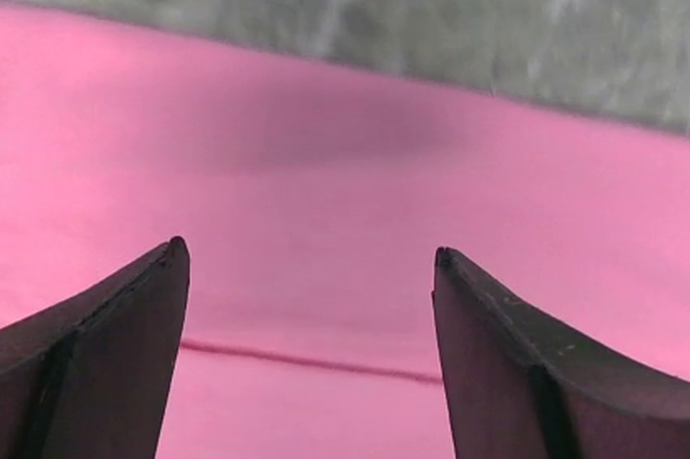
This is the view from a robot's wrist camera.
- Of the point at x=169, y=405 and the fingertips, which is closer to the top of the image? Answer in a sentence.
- The fingertips are nearer the top of the image than the point at x=169, y=405.
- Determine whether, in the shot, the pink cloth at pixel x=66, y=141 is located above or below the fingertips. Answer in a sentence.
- The pink cloth at pixel x=66, y=141 appears above the fingertips in the shot.
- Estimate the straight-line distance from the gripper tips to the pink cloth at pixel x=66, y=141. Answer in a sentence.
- Right now, the pink cloth at pixel x=66, y=141 is 10.0 centimeters from the gripper tips.
